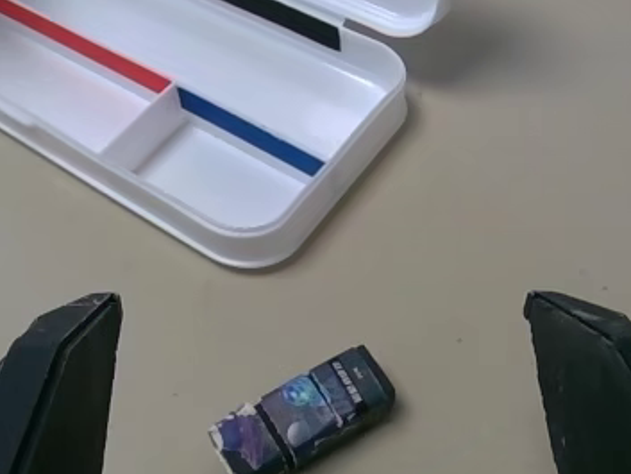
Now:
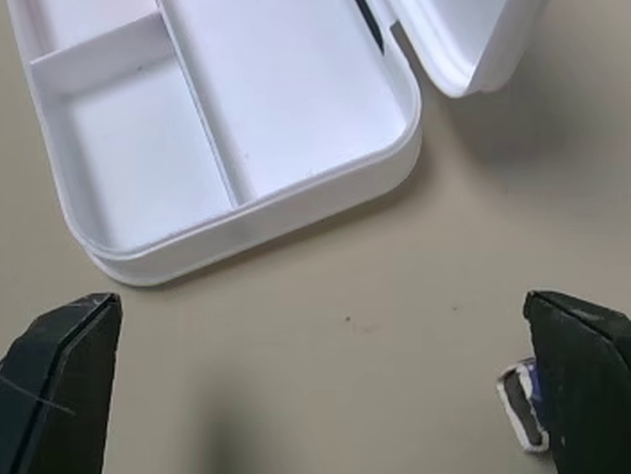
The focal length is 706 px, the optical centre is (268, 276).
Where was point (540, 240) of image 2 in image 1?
[251, 305]
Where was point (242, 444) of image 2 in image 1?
out of view
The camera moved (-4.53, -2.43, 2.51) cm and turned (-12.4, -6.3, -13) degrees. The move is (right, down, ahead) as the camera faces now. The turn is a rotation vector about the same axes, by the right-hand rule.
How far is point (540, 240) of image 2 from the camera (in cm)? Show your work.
Same point in image 1: (251, 305)
Lens distortion: small
With the camera's turn undone = (251, 305) rotated by (12.4, 6.3, 13) degrees = (340, 156)
Shift in x = 340 - 540 = -200 px
Pixels from centre = 340 - 268 = 72 px
Depth = (focal length * move right - pixels from centre * move ahead) / shift = (706 * (-4.53) - 72 * 2.51) / (-200) = (-3198.18 - 180.72) / (-200) = -3378.9 / (-200) = 16.9 cm
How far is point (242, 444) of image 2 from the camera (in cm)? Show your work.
Same point in image 1: out of view, so can't triangulate
Depth by eye: about 15.8 cm
